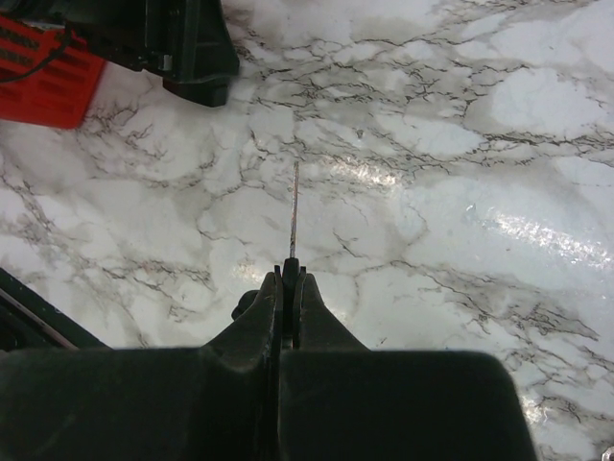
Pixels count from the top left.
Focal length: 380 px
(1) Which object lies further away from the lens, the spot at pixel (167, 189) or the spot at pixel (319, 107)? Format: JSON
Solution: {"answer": "spot at pixel (167, 189)"}
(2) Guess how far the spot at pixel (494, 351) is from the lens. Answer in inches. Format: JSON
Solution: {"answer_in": 10.0}
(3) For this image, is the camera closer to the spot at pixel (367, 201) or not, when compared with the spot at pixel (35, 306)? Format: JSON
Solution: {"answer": true}
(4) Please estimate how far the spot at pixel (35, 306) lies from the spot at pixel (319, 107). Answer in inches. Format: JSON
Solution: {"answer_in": 14.7}
